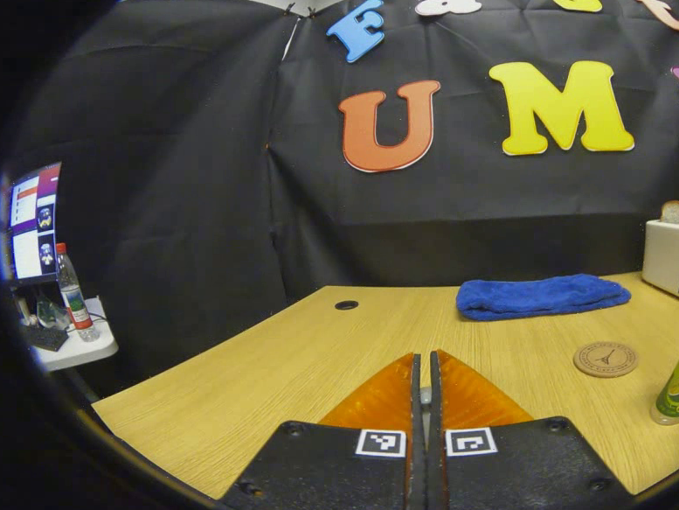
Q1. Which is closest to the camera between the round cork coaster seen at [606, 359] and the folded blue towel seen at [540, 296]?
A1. the round cork coaster

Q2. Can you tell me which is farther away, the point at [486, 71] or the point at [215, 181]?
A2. the point at [215, 181]

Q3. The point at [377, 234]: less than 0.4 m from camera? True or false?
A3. false

